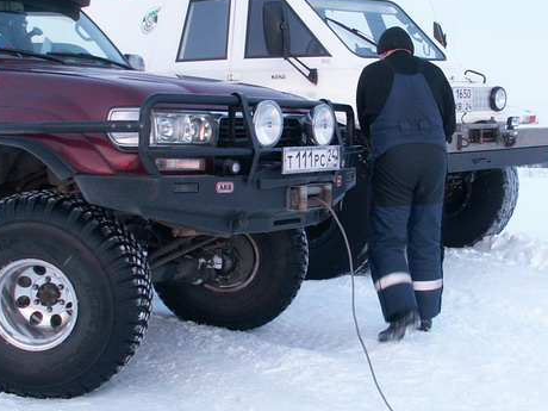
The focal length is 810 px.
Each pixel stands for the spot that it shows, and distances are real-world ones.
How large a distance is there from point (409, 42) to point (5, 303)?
2.70 m

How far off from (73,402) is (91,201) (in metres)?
0.89

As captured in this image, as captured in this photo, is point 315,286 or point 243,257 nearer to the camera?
point 243,257

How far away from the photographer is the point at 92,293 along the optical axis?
11.6ft

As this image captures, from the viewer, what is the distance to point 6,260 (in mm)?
3667

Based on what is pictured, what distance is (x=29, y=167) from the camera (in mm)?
4287

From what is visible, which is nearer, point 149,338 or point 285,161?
point 285,161

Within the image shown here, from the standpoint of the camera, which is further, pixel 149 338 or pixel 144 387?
pixel 149 338

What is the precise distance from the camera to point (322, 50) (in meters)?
6.23

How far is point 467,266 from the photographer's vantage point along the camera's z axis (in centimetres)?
673

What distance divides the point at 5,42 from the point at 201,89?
125cm

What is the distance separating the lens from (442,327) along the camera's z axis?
4.93 m

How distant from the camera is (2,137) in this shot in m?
3.77

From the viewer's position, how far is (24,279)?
3.74 metres

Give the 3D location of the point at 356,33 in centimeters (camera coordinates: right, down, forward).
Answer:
(67, -139, 649)

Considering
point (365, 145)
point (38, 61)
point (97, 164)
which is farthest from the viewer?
point (365, 145)

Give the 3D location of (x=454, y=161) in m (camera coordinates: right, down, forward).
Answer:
(1.34, -0.33, 5.93)

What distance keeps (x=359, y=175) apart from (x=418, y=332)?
1303mm

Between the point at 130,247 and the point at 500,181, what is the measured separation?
4.64m

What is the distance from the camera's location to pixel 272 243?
4682mm

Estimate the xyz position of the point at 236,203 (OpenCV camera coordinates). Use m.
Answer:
(-0.17, -0.01, 3.64)

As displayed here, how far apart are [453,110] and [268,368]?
197 cm

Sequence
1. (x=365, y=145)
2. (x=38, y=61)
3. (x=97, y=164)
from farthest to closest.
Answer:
(x=365, y=145) → (x=38, y=61) → (x=97, y=164)
